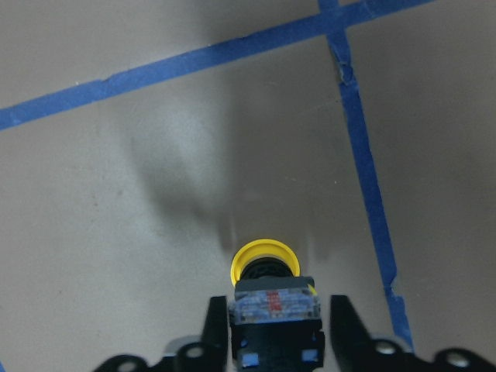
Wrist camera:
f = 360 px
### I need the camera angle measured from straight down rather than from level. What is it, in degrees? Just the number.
12

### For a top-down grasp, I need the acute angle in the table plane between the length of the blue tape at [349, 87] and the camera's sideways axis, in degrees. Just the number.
74

